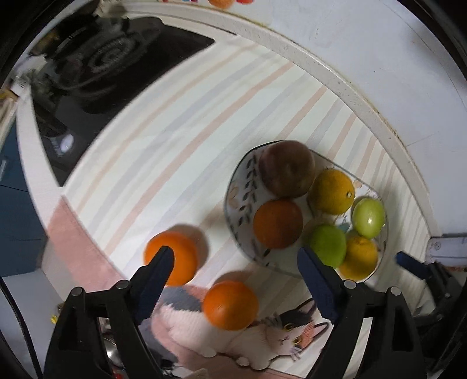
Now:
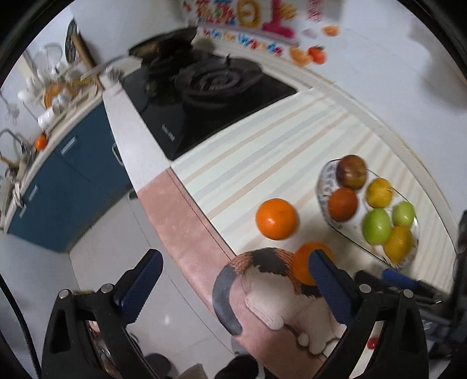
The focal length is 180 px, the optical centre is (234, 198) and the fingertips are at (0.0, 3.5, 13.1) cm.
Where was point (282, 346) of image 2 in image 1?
[224, 368]
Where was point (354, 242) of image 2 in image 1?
[287, 272]
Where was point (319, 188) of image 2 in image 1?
[230, 201]
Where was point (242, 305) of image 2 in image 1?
[169, 339]
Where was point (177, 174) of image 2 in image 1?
[70, 203]
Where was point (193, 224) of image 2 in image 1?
[96, 263]
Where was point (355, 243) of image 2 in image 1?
[289, 274]
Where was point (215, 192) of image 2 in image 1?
[105, 221]
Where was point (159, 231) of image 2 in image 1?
[73, 276]
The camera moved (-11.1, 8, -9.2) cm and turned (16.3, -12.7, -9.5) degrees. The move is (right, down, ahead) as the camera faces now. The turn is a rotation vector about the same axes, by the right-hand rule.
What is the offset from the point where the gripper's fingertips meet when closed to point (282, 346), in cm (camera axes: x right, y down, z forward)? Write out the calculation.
Match in image 1: (224, 368)
Lens distortion: too large to triangulate
Depth ~ 20.5 cm
Right of the camera ~ 7.6 cm
Down from the camera ~ 23.6 cm
From the fingertips = (right, down, depth) - fingertips = (7.6, 23.6, 20.5) - (0.0, 3.5, 13.1) = (7.6, 20.1, 7.4) cm
Would the fingertips close on that exact spot? no
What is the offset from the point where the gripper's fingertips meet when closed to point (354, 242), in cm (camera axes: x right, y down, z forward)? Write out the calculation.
Match in image 1: (287, 272)
Lens distortion: noticeable, but triangulation still works here
Corrected for the turn = (287, 272) rotated by (-16.3, 12.7, 9.5) degrees = (328, 369)
Shift in y = 369 - 242 = 127 px
Pixels from centre = 369 - 198 = 171 px
Depth = (focal length * move down - pixels from centre * move ahead) / shift = (180 * 8 - 171 * (-9.2)) / 127 = (1440 - (-1573.2)) / 127 = 3013.2 / 127 = 23.7 cm
Right of the camera ~ 19.3 cm
Down from the camera ~ 7.2 cm
From the fingertips = (right, down, depth) - fingertips = (19.3, 7.2, 23.7) - (0.0, 3.5, 13.1) = (19.3, 3.7, 10.6) cm
Would the fingertips close on that exact spot? no
